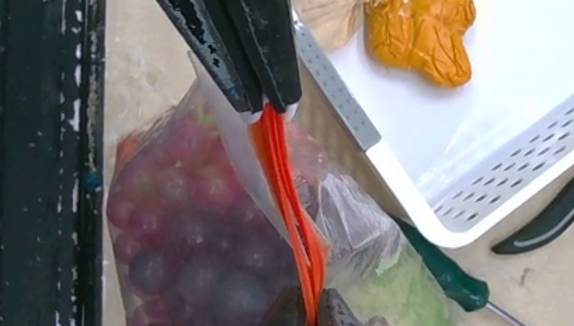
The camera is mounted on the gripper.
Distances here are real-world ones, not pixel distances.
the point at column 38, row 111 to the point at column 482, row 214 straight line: 0.247 m
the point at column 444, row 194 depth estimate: 0.364 m
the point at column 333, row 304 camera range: 0.120 m
